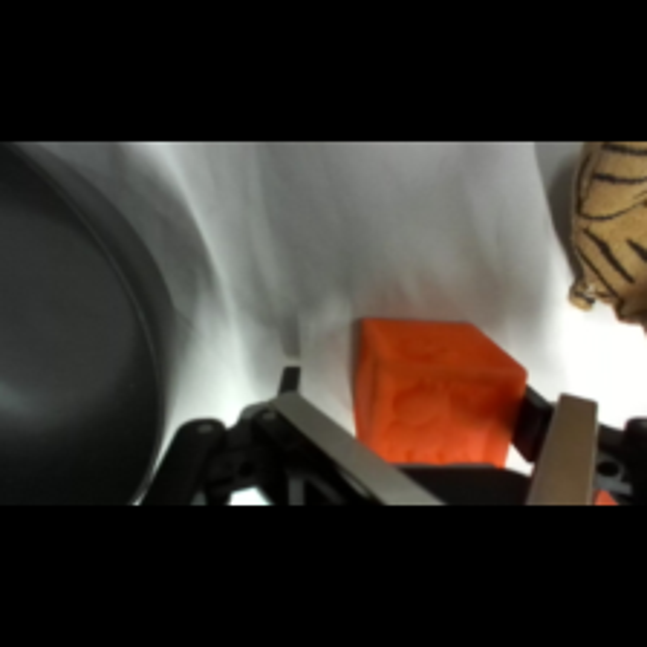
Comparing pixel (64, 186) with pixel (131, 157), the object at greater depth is pixel (131, 157).
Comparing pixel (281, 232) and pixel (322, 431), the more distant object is pixel (281, 232).
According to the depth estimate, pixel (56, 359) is 0.178 m from the camera.
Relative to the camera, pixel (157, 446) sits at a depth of 0.118 m.
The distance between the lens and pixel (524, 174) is 0.149 m.
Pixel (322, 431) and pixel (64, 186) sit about 0.095 m from each other.
